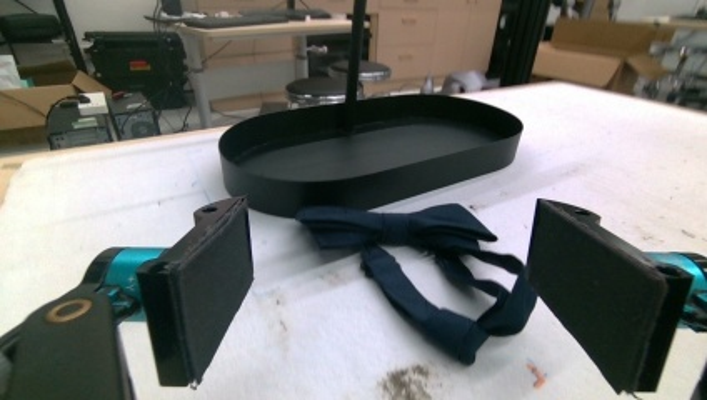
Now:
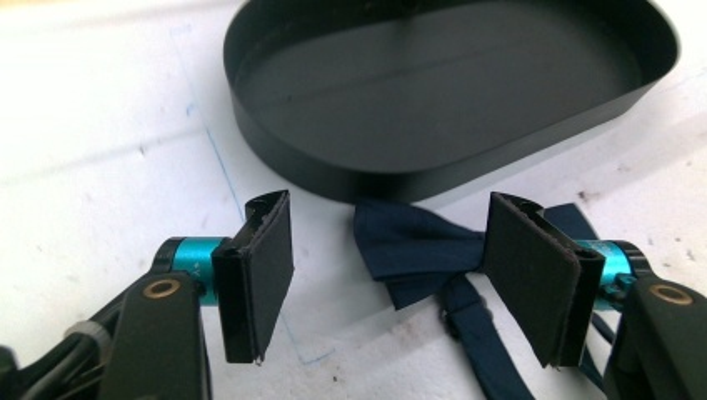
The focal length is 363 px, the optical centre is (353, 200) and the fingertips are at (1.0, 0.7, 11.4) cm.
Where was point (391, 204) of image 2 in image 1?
[325, 206]
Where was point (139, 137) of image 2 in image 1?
[157, 197]
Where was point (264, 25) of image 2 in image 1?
[248, 140]
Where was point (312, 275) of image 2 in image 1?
[268, 252]
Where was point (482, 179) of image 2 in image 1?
[396, 202]
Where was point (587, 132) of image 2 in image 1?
[475, 178]
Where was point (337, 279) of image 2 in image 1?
[287, 253]
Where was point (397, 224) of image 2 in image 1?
[327, 212]
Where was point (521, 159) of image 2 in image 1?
[426, 193]
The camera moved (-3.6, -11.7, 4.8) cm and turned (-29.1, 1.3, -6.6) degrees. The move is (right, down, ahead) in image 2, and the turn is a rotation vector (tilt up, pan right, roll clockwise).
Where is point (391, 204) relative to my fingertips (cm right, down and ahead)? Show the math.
In image 1: (325, 206)
Lens distortion: small
Corrected for the turn = (325, 206) rotated by (29.1, -1.3, 6.6) degrees = (323, 1)
Shift in y = 1 - 204 = -203 px
Pixels from centre = 1 - 200 = -199 px
Depth = (focal length · move down - pixels from centre · move ahead) / shift = (363 · (-11.7) - (-199) · 4.8) / (-203) = (-4247.1 - (-955.2)) / (-203) = -3291.9 / (-203) = 16.2 cm
Right of the camera = (x - centre x) · depth / focal length = (391 - 353) · 16.2 / 363 = 1.7 cm
Down from the camera = (y - centre y) · depth / focal length = (204 - 200) · 16.2 / 363 = 0.2 cm
From the fingertips = (right, down, depth) - fingertips = (1.7, 0.2, 16.2) - (1.0, 0.7, 11.4) = (0.7, -0.5, 4.8) cm
Between the fingers? no
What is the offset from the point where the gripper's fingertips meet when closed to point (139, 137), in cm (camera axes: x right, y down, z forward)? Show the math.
In image 1: (157, 197)
Lens distortion: small
Corrected for the turn = (157, 197) rotated by (29.1, -1.3, 6.6) degrees = (125, -37)
Shift in y = -37 - 137 = -174 px
Pixels from centre = -37 - 200 = -237 px
Depth = (focal length · move down - pixels from centre · move ahead) / shift = (363 · (-11.7) - (-237) · 4.8) / (-174) = (-4247.1 - (-1137.6)) / (-174) = -3109.5 / (-174) = 17.9 cm
Right of the camera = (x - centre x) · depth / focal length = (139 - 353) · 17.9 / 363 = -10.6 cm
Down from the camera = (y - centre y) · depth / focal length = (137 - 200) · 17.9 / 363 = -3.1 cm
From the fingertips = (right, down, depth) - fingertips = (-10.6, -3.1, 17.9) - (1.0, 0.7, 11.4) = (-11.6, -3.8, 6.5) cm
Between the fingers? no
